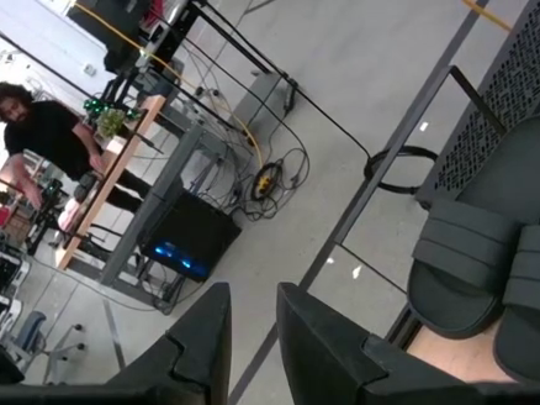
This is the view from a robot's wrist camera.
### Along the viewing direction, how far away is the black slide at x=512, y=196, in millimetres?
The black slide at x=512, y=196 sits about 372 millimetres away.

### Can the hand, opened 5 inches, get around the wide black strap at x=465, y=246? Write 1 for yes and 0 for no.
1

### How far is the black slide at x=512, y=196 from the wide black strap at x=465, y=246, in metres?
I get 0.070 metres.

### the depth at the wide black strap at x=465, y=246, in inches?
Around 14.2 inches.

